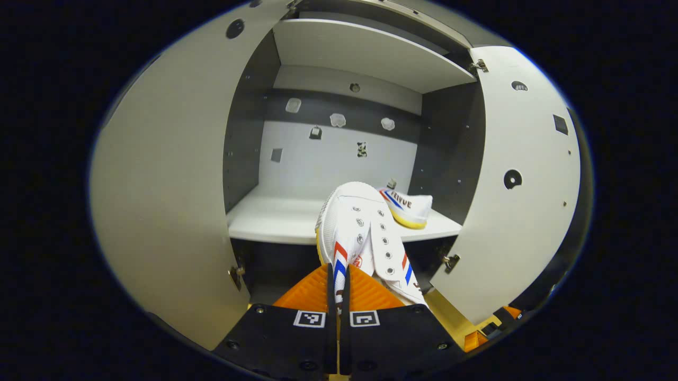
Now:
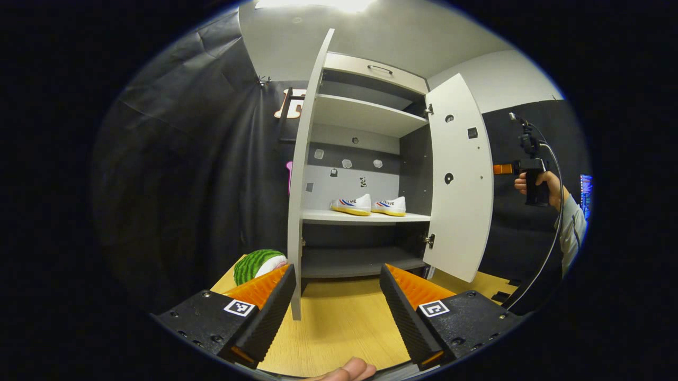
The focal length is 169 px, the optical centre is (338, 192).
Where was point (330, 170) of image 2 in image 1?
[310, 129]
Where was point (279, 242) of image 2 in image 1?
hidden
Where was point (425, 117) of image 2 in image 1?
[472, 73]
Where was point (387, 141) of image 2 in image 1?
[404, 94]
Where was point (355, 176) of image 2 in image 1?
[350, 140]
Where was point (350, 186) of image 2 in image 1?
[342, 155]
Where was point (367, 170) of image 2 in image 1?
[369, 132]
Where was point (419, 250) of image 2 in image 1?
[429, 264]
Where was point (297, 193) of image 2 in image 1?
moved
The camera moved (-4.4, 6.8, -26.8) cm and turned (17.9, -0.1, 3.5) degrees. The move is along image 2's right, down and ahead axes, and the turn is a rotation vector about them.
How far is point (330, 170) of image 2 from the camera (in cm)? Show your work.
In image 1: (310, 129)
Lens distortion: too large to triangulate
Depth by eye ≈ 78.2 cm
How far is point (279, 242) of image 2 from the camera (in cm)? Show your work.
In image 1: hidden, so can't triangulate
Depth by eye ≈ 95.7 cm
